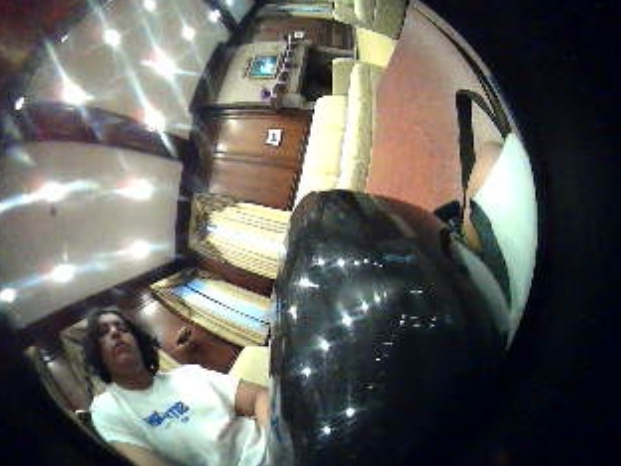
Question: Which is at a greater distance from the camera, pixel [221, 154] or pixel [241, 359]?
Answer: Pixel [221, 154] is the farther one.

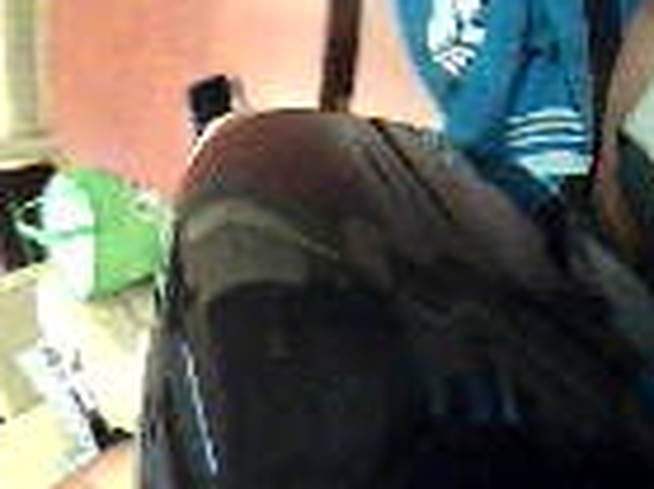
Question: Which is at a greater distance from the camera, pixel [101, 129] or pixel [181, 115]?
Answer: Pixel [101, 129] is the farther one.

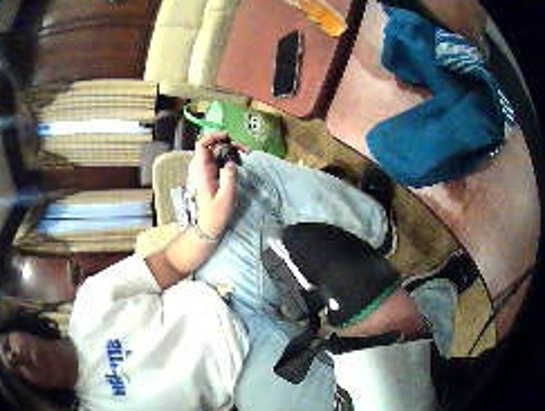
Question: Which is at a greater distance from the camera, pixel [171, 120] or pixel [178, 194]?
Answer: Pixel [171, 120] is the farther one.

